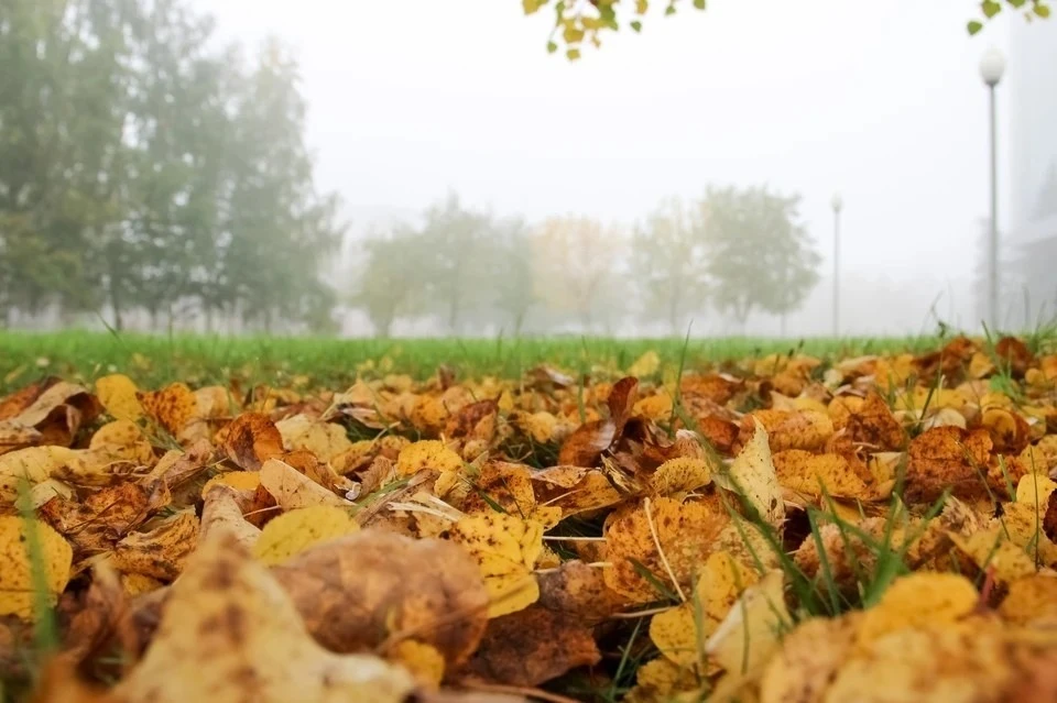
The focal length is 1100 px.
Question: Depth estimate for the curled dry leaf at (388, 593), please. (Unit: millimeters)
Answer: It's 315 millimeters away.

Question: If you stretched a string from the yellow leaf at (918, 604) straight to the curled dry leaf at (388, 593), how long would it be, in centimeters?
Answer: They're about 15.1 centimeters apart.

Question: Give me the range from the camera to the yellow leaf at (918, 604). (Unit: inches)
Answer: Estimated at 12.3 inches.

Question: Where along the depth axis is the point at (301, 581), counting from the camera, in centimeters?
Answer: Roughly 31.5 centimeters.

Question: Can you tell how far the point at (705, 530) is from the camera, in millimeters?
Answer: Roughly 322 millimeters from the viewpoint.

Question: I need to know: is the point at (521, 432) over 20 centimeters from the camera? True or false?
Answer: True.

